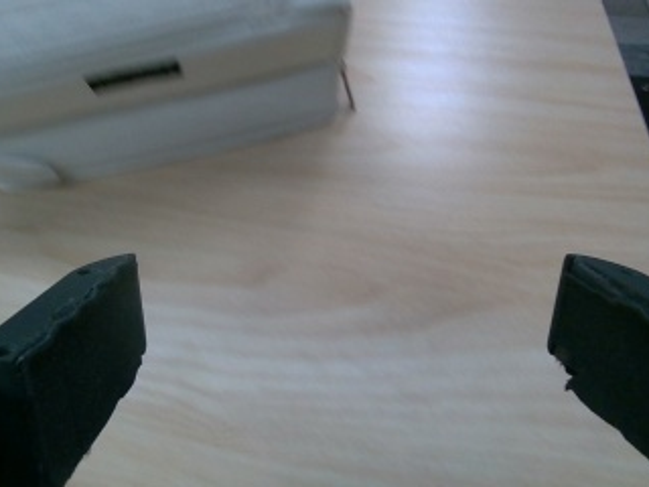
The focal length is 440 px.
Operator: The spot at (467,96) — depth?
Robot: I'd estimate 30.3 centimeters.
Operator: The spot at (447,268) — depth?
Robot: I'd estimate 22.4 centimeters.
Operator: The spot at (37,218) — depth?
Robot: I'd estimate 24.8 centimeters.
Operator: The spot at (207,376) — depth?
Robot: I'd estimate 19.4 centimeters.
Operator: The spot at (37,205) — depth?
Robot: I'd estimate 25.3 centimeters.
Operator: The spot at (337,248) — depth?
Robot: I'd estimate 23.3 centimeters.
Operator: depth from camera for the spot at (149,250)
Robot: It's roughly 23.4 centimeters from the lens.
